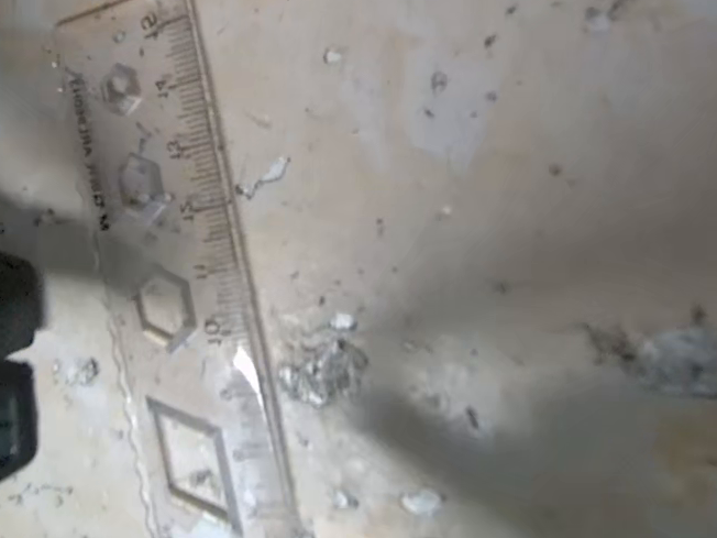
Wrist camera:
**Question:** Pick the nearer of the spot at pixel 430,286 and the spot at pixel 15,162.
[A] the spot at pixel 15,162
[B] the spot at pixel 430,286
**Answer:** B

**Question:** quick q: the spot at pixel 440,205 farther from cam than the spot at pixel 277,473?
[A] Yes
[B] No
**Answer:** B

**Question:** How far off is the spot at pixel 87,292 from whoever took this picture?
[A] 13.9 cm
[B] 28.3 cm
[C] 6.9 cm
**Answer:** A

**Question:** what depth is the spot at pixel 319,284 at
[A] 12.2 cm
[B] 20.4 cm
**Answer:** A

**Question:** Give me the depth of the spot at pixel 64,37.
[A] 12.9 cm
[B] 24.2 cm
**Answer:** A

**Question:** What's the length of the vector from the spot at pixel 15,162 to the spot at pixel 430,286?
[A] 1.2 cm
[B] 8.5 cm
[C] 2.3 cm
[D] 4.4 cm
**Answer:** B

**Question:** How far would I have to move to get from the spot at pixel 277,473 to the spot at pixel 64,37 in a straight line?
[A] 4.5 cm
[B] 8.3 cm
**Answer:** B

